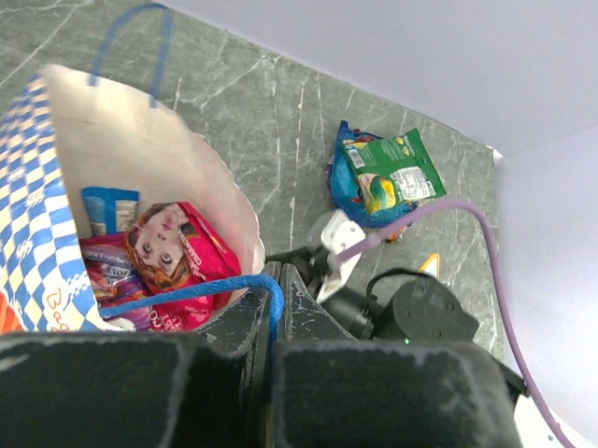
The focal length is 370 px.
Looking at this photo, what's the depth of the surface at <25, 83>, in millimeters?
477mm.
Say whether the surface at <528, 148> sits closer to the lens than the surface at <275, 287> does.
No.
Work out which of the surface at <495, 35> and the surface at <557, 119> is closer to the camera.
The surface at <495, 35>.
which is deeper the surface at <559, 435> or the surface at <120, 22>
The surface at <120, 22>.
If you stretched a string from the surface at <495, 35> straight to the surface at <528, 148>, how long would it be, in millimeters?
455mm.
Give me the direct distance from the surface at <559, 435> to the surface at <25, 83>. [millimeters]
715mm.
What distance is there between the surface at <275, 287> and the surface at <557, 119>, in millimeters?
966mm.
